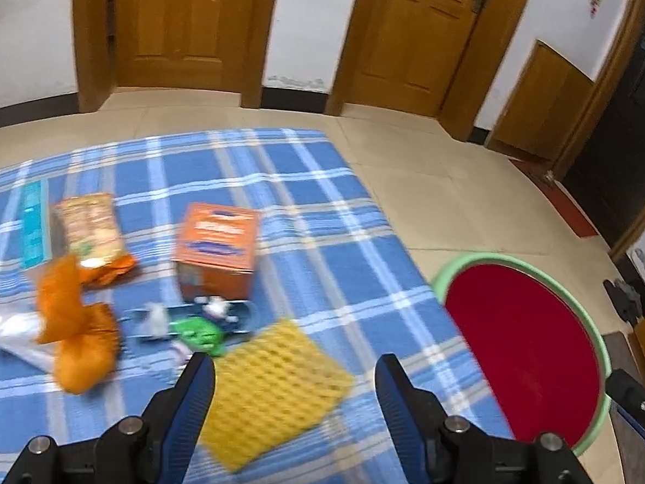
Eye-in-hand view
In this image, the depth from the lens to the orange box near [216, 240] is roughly 18.4cm.
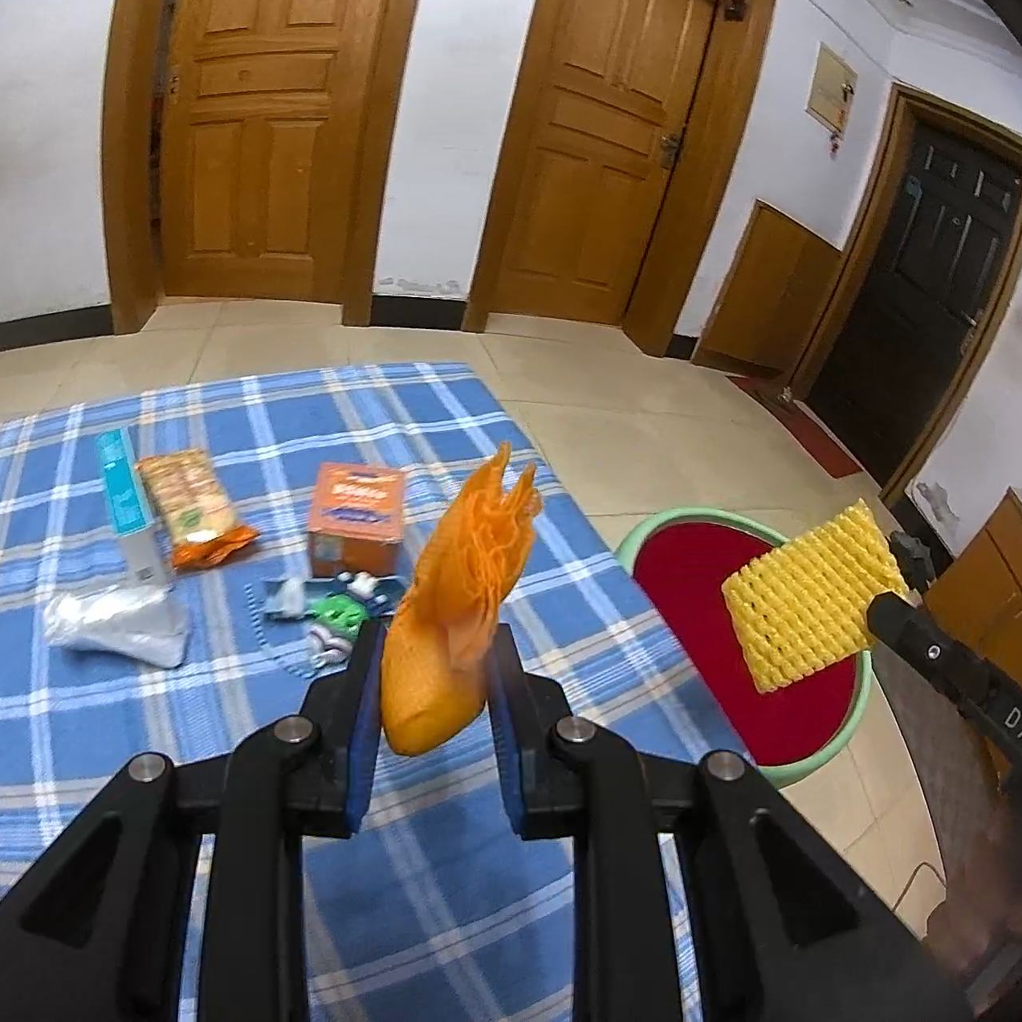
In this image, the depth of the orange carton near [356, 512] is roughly 23.2cm.
